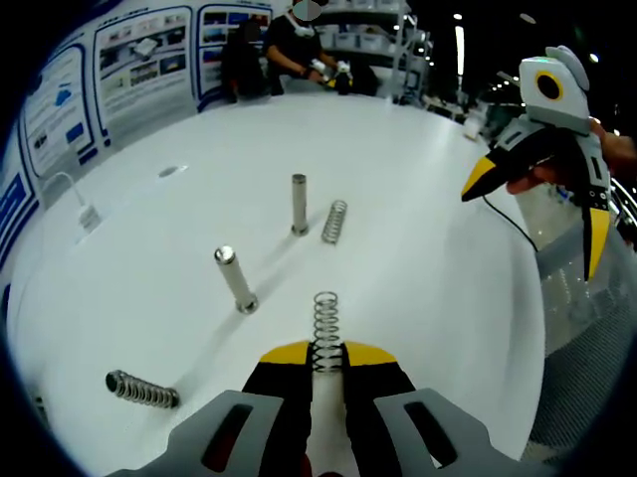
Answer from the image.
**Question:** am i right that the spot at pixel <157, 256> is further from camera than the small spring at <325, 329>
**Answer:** Yep.

